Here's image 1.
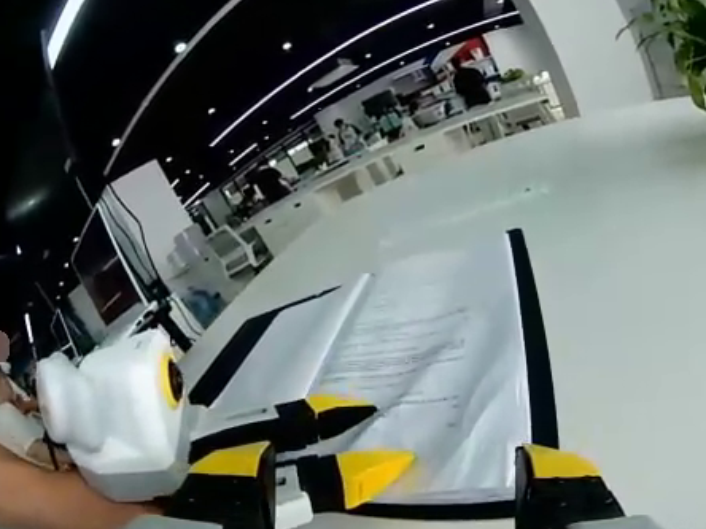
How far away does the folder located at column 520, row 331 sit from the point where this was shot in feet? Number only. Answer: 0.7
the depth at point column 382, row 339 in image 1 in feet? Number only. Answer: 1.0
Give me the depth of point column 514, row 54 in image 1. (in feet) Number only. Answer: 15.7
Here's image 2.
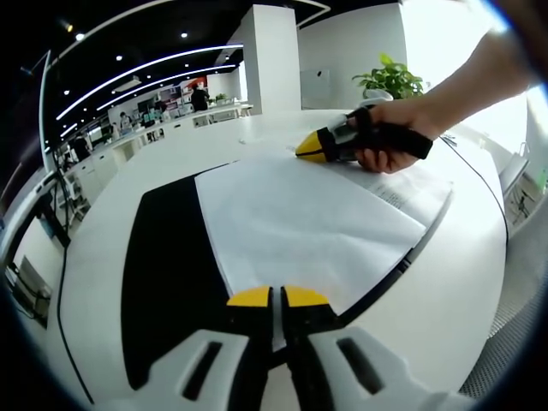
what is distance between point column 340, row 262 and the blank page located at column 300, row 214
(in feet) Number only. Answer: 0.2
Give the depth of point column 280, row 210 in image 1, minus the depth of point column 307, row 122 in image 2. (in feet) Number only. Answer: 7.7
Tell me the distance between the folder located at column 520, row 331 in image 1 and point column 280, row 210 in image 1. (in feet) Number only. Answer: 9.6
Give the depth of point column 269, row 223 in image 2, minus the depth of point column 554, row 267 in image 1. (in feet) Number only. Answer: -0.3
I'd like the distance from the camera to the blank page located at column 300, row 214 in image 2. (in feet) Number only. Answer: 0.6
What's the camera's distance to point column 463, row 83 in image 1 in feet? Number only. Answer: 12.6
